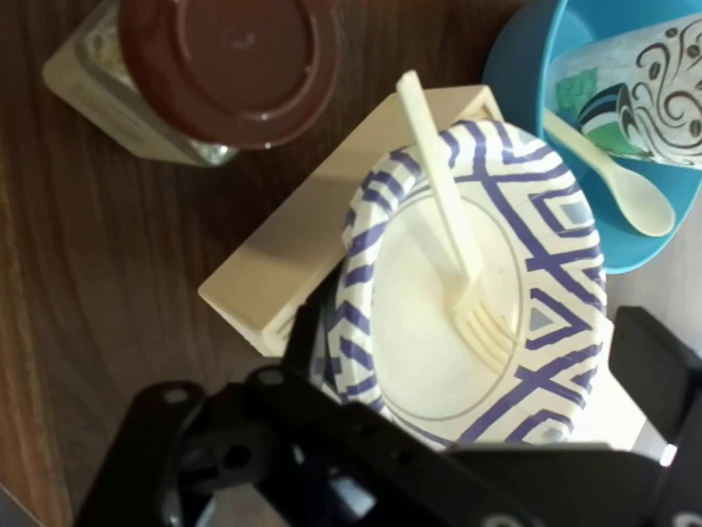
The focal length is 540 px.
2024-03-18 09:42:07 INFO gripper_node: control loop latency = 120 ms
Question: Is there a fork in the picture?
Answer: Yes, there is.

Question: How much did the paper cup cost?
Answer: I can't tell from the photo.

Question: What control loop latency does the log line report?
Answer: 120 ms

Question: Range to pixel column 599, row 494, in inches? Return JSON.
Answer: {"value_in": 3.3}

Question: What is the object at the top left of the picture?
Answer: It is a clear jar with a brown lid.

